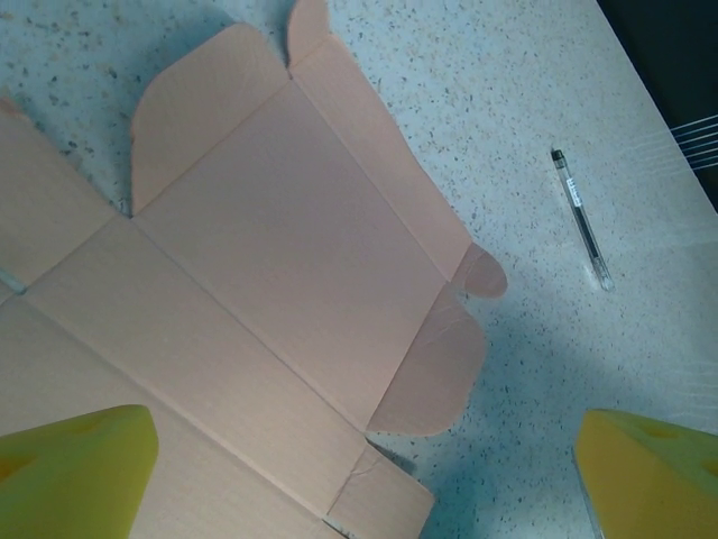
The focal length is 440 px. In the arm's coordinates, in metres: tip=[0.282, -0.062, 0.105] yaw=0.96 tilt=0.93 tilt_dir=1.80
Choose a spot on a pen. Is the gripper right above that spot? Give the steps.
Pen: pixel (562, 167)
Spot straight below the gripper: (198, 391)
Error right in the image ≈ 0.298 m
Error up in the image ≈ 0.166 m
Image right, in the arm's axes = (cos(yaw), sin(yaw)) = (cos(0.96), sin(0.96)) = (0.574, 0.819)
Image up, in the arm's axes = (-sin(yaw), cos(yaw)) = (-0.819, 0.574)
Move = error right × image right + error up × image up = 0.298 × (0.574, 0.819) + 0.166 × (-0.819, 0.574) = (0.035, 0.339) m
Goal = tip + move = (0.282, -0.062) + (0.035, 0.339) = (0.317, 0.277) m
Distance to move = √(0.035² + 0.339²) = 0.341 m
Lined up (within 0.02 m)? 0.341 ≥ 0.02, so no
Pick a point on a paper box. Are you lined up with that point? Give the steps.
Paper box: pixel (273, 305)
Spot straight below the gripper: (198, 391)
Error right in the image ≈ 0.030 m
Error up in the image ≈ 0.034 m
Image right, in the arm's axes = (cos(yaw), sin(yaw)) = (cos(0.96), sin(0.96)) = (0.574, 0.819)
Image up, in the arm's axes = (-sin(yaw), cos(yaw)) = (-0.819, 0.574)
Move = error right × image right + error up × image up = 0.030 × (0.574, 0.819) + 0.034 × (-0.819, 0.574) = (-0.011, 0.044) m
Goal = tip + move = (0.282, -0.062) + (-0.011, 0.044) = (0.271, -0.018) m
Distance to move = √((-0.011)² + 0.044²) = 0.045 m
Lined up (within 0.02 m)? 0.045 ≥ 0.02, so no
